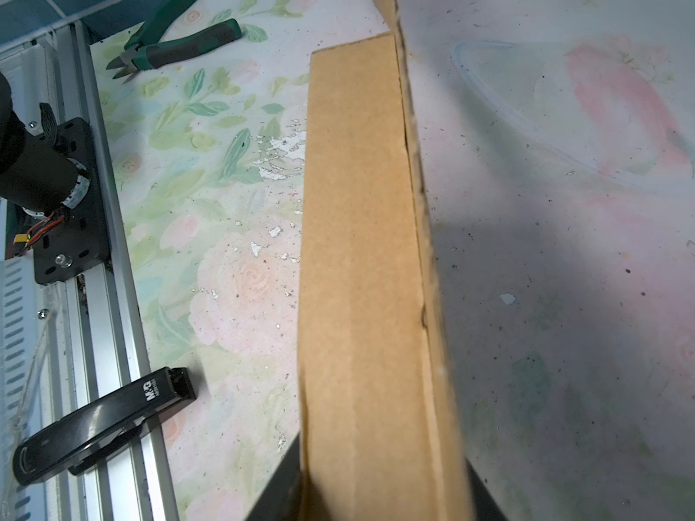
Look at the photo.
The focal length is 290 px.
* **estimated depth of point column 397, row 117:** 4.3 inches.
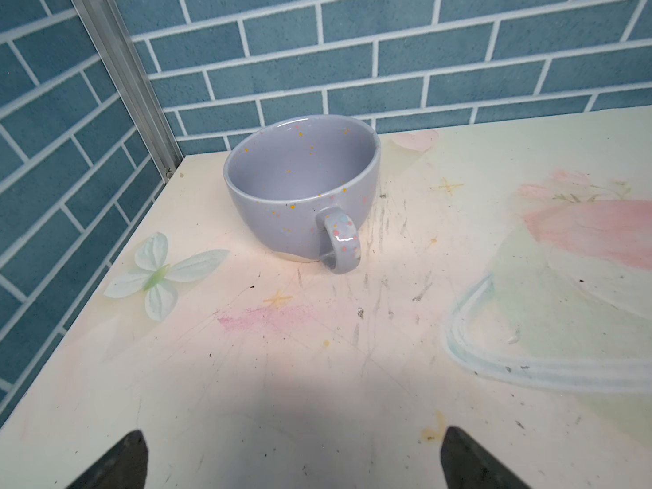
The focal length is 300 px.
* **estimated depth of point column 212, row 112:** 17.2 inches.
